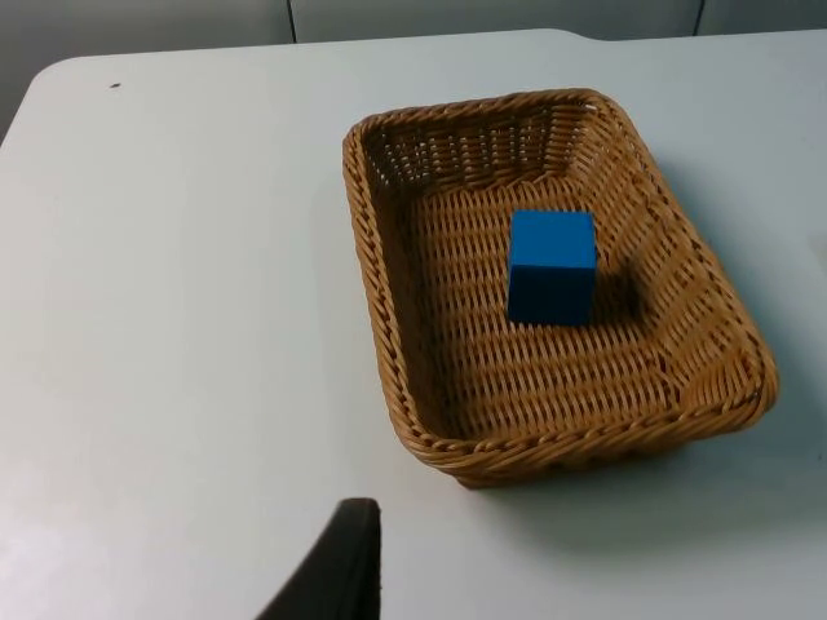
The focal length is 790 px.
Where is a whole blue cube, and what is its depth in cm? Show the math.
Location: (552, 257)
Endpoints: (550, 323), (553, 212)
Span in the image = √((553 − 550)² + (323 − 212)²) = 111 px
True span ≈ 6.9 cm
Distance from the camera = focal length × true span ÷ span in the image = 790 × 6.9 ÷ 111 = 49.1 cm
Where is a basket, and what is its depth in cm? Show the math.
Location: (498, 401)
Endpoints: (369, 314), (704, 243)
Span in the image = √((704 − 369)² + (314 − 243)²) = 342 px
True span ≈ 19.9 cm
Distance from the camera = focal length × true span ÷ span in the image = 790 × 19.9 ÷ 342 = 46.0 cm
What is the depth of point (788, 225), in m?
0.569
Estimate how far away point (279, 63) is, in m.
0.736
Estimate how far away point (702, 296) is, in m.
0.449
